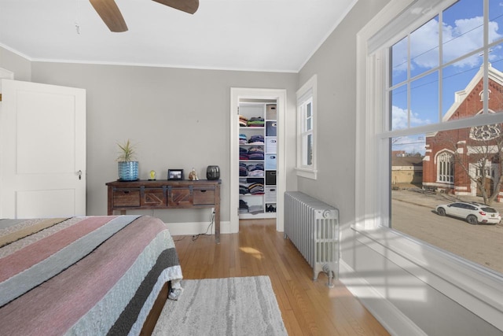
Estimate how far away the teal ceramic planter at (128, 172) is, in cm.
297.7
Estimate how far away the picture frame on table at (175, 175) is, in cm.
318.6
